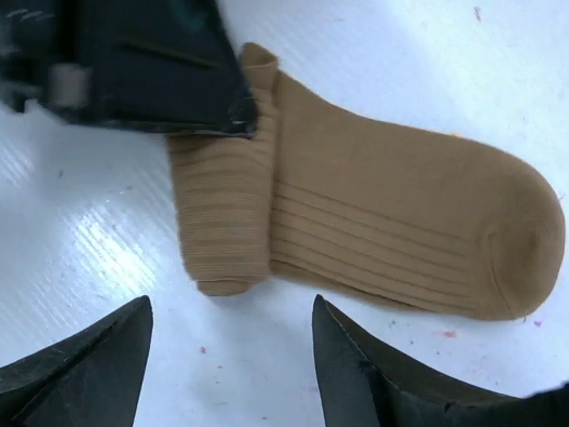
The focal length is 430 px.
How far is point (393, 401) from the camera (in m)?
0.068
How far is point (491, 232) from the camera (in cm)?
18.7
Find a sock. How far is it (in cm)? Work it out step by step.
Position in the image: (391, 213)
Opposite edges: (370, 297), (429, 132)
Apparent span = √((429 - 370)² + (297 - 132)²) = 175 px
Physical span ≈ 7.9 cm
Depth = focal length · physical span / apparent span = 430 · 7.9 / 175 = 19.4 cm
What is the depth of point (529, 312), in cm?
18.9
